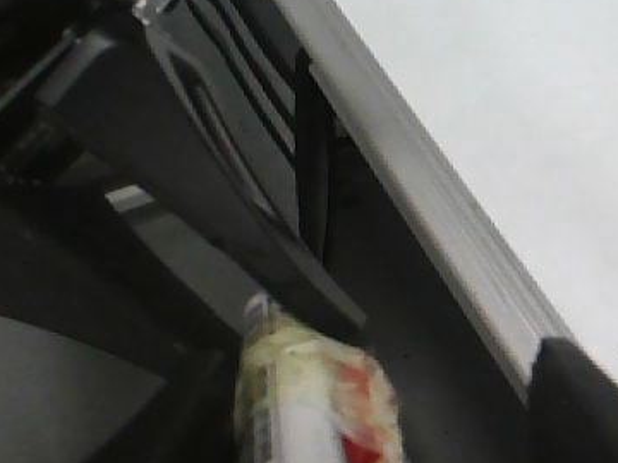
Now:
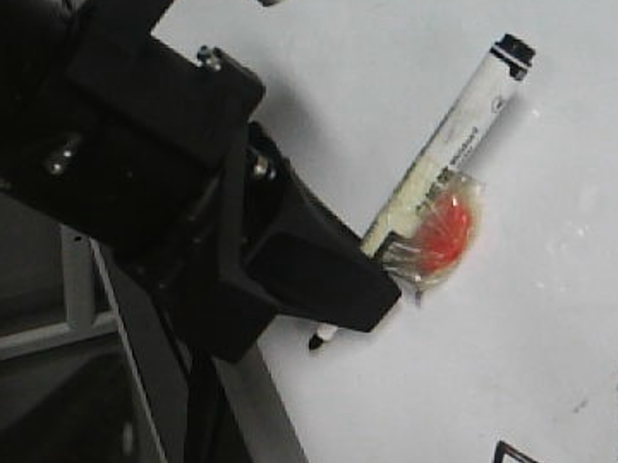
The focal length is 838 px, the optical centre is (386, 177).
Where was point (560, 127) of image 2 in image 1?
out of view
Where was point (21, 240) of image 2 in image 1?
hidden
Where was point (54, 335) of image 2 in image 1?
hidden
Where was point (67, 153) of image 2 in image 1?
moved
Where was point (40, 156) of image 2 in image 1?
moved
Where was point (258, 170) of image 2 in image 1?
moved
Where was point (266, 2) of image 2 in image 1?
moved
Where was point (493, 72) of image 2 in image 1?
out of view
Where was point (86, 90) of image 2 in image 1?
moved
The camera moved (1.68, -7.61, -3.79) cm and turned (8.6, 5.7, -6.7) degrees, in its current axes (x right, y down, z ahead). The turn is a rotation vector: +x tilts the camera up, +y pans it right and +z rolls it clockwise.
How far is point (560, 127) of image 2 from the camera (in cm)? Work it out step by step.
Same point in image 1: out of view, so can't triangulate
Depth by eye ~ 29.9 cm
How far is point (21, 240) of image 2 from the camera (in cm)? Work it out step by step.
Same point in image 1: hidden, so can't triangulate
Depth by eye ~ 112.6 cm
